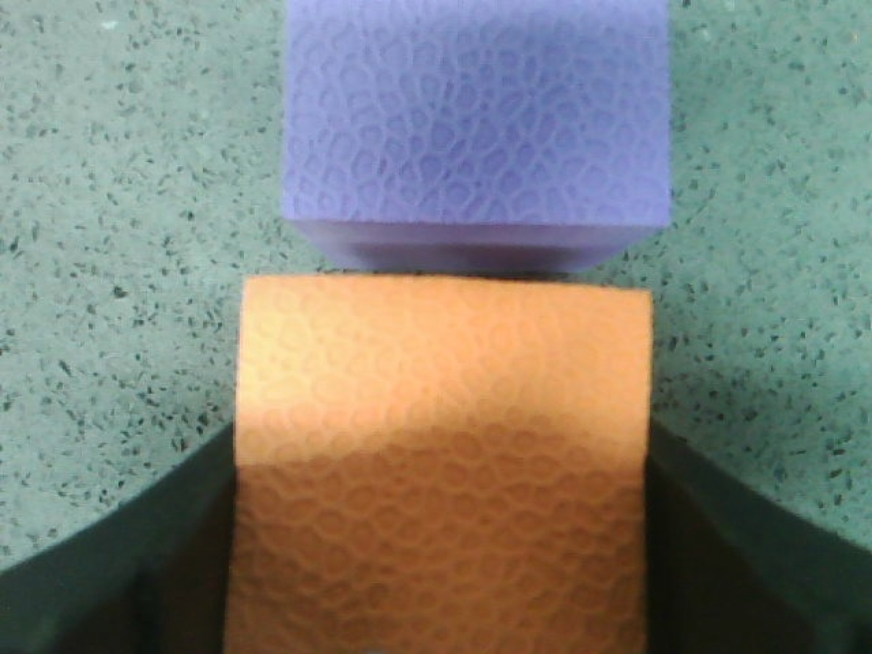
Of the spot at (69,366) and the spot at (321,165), the spot at (321,165) is higher.
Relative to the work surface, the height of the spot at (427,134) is 60 mm.
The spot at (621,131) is 60 mm above the work surface.
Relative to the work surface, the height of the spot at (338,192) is 59 mm.
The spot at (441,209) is 60 mm above the work surface.
